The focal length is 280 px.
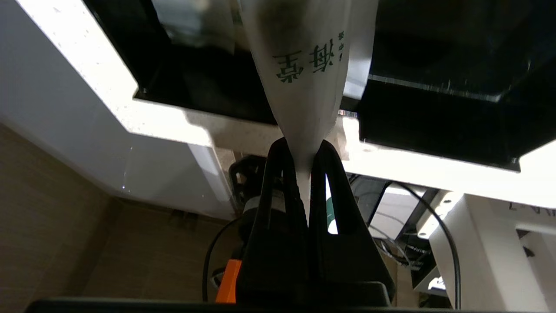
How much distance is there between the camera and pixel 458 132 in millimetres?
153

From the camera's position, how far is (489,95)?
158 millimetres

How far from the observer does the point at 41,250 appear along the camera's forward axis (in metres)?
1.128

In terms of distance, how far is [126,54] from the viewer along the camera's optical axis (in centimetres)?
13.9

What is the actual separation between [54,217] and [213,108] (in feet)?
4.473

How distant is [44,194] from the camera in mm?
1118

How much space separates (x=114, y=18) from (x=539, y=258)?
1.761ft

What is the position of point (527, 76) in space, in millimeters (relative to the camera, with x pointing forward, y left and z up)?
(143, -127, 43)

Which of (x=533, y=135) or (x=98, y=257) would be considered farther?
(x=98, y=257)

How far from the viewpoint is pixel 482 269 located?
0.318 metres

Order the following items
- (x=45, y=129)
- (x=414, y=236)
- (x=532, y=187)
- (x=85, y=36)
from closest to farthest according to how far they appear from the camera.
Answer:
(x=85, y=36) → (x=532, y=187) → (x=414, y=236) → (x=45, y=129)

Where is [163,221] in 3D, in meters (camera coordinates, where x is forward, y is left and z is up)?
(1.412, 0.568, -0.301)

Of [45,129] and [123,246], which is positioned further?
[123,246]

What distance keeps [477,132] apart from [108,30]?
191 mm

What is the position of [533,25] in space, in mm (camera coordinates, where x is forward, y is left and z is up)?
(123, -112, 59)

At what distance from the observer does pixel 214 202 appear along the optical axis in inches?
44.03

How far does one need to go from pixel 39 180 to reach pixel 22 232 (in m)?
0.199

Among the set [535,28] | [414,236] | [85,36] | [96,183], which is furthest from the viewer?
[96,183]

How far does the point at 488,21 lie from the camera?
0.124 metres

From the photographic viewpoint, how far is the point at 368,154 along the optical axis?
0.848ft

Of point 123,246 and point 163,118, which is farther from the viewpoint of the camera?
point 123,246

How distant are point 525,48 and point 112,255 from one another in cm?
164.4

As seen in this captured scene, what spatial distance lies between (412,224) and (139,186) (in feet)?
3.615
